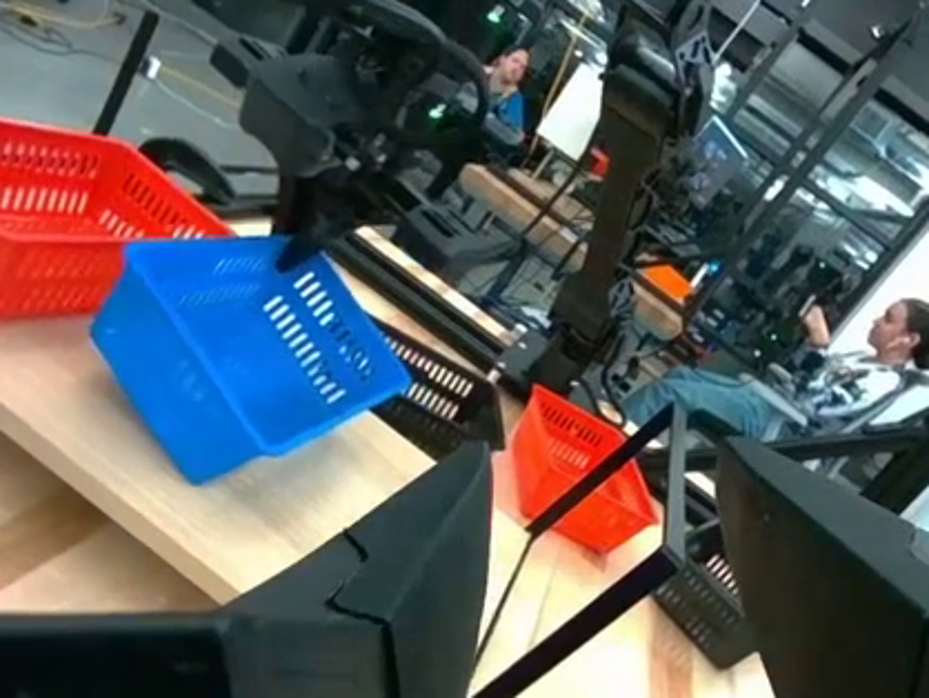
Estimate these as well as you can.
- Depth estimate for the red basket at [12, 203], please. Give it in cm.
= 40.4
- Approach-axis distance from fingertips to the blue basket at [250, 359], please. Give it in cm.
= 32.0
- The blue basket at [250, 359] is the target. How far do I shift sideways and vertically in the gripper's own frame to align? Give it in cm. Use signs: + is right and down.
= -18.9, 10.4
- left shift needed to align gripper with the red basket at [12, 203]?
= yes
